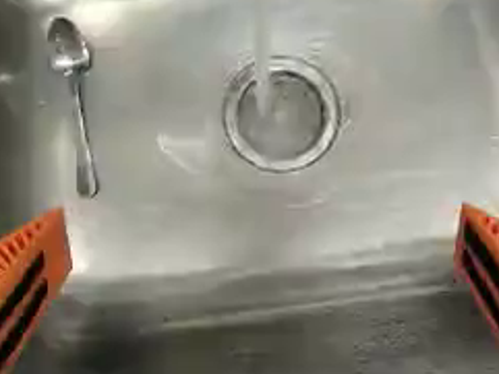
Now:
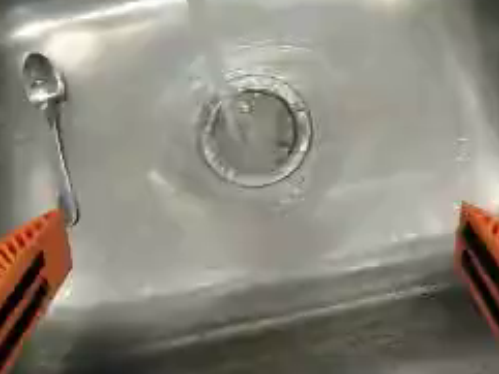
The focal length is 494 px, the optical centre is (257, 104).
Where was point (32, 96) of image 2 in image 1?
[55, 62]
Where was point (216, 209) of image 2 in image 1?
[237, 191]
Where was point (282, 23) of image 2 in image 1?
[318, 6]
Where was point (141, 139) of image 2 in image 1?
[165, 114]
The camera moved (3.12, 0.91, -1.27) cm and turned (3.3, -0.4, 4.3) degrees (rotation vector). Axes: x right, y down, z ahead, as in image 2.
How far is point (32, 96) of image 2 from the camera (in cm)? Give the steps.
Same point in image 1: (55, 62)
Lens distortion: small
Corrected for the turn = (55, 62) rotated by (-3.3, 0.4, -4.3) degrees = (58, 106)
Parallax in x = 58 - 32 = 26 px
Pixels from centre = 58 - 257 = -199 px
Depth = (focal length · move right - pixels from centre · move ahead) / parallax = (494 · 3.12 - (-199) · (-1.27)) / 26 = (1541.28 - 252.73) / 26 = 1288.55 / 26 = 49.6 cm
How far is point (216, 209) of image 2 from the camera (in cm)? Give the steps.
Same point in image 1: (237, 191)
Lens distortion: small
Corrected for the turn = (237, 191) rotated by (-3.3, 0.4, -4.3) degrees = (248, 222)
Parallax in x = 248 - 216 = 32 px
Pixels from centre = 248 - 257 = -9 px
Depth = (focal length · move right - pixels from centre · move ahead) / parallax = (494 · 3.12 - (-9) · (-1.27)) / 32 = (1541.28 - 11.43) / 32 = 1529.85 / 32 = 47.8 cm
